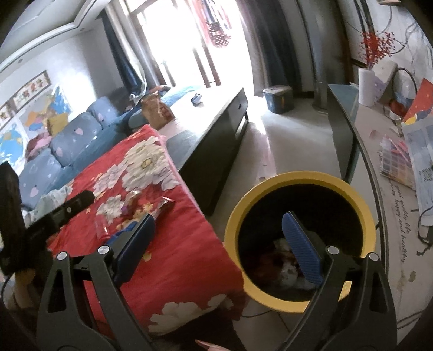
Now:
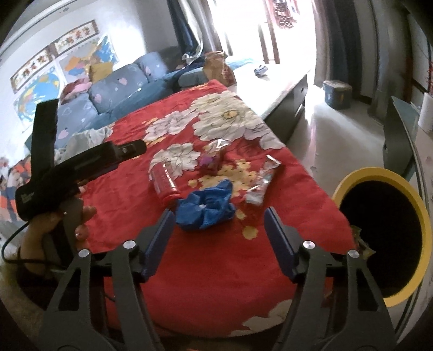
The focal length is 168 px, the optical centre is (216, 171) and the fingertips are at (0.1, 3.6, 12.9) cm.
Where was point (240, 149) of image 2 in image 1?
[149, 194]
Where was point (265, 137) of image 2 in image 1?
[165, 180]
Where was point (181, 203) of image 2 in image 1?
[107, 243]
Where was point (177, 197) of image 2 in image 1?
[107, 239]
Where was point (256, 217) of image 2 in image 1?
[151, 245]
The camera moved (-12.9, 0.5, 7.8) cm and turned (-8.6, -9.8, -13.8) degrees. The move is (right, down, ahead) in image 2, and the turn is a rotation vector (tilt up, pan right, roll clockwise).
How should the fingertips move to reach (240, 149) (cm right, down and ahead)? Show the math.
In image 1: (149, 194)
Lens distortion: too large to triangulate
Depth ≈ 28.3 cm
Right of the camera = (x - centre x) · depth / focal length = (240 - 216) · 28.3 / 168 = 4.0 cm
Down from the camera = (y - centre y) · depth / focal length = (149 - 171) · 28.3 / 168 = -3.7 cm
Offset = (right, down, depth) - fingertips = (4.0, -3.7, 28.3) - (0.1, 3.6, 12.9) = (3.9, -7.3, 15.4) cm
Would closing now pinch that exact spot? no
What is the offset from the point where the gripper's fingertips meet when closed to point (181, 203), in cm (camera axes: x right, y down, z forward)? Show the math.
In image 1: (107, 243)
Lens distortion: too large to triangulate
Depth ≈ 20.3 cm
Right of the camera ≈ -4.4 cm
Down from the camera ≈ 4.0 cm
Offset = (right, down, depth) - fingertips = (-4.4, 4.0, 20.3) - (0.1, 3.6, 12.9) = (-4.5, 0.4, 7.4) cm
Would closing now pinch that exact spot? no
